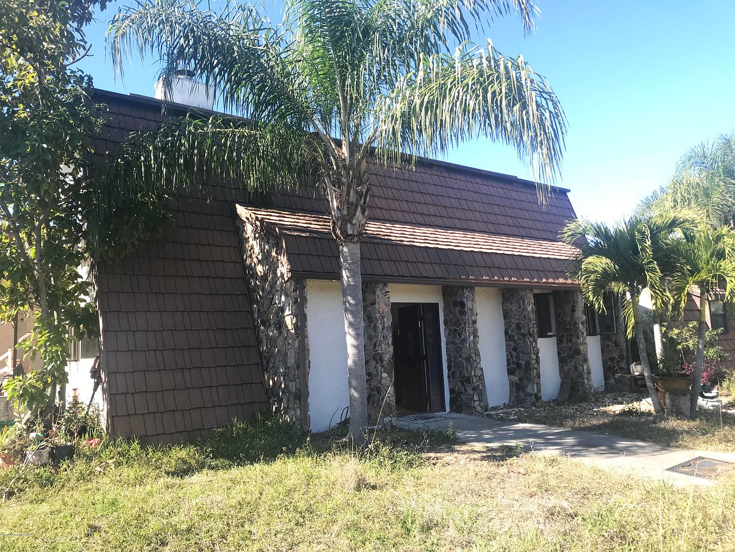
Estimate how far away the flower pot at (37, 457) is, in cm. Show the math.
Edge pixels: (24, 459), (50, 457)
Physical span: about 33.6 cm
Span in the image = sqrt((50 - 24)^2 + (459 - 457)^2) = 26 px
Focal length: about 520 px
Distance from the camera = focal length * physical span / span in the image = 520 * 33.6 / 26 = 672.0 cm
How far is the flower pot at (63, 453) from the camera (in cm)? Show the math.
Edge pixels: (50, 453), (73, 453)
Physical span: about 29.9 cm
Span in the image = 73 - 50 = 23 px
Distance from the camera = focal length * physical span / span in the image = 520 * 29.9 / 23 = 676.0 cm
